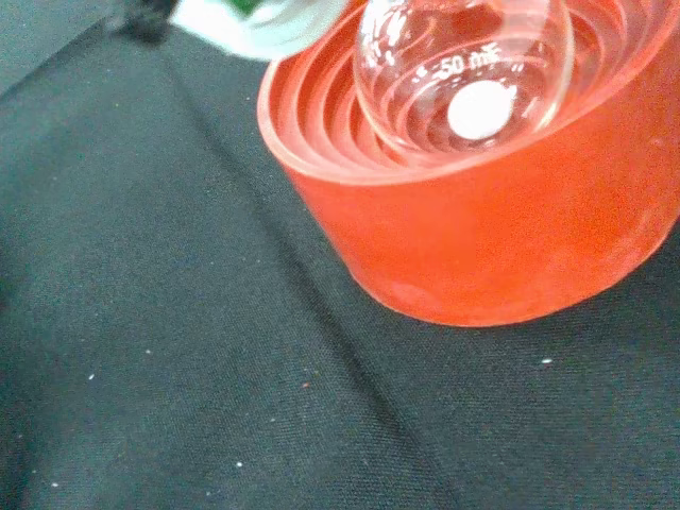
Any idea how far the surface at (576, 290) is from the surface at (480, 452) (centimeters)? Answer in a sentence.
The distance is about 4.0 centimeters.
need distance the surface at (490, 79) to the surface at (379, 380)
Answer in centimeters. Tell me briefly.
About 7.2 centimeters, straight-line.
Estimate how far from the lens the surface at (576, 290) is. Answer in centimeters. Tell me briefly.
Around 14.0 centimeters.
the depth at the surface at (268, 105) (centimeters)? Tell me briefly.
15.3 centimeters.
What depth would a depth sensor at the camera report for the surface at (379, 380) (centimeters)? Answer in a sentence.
It's 15.1 centimeters away.
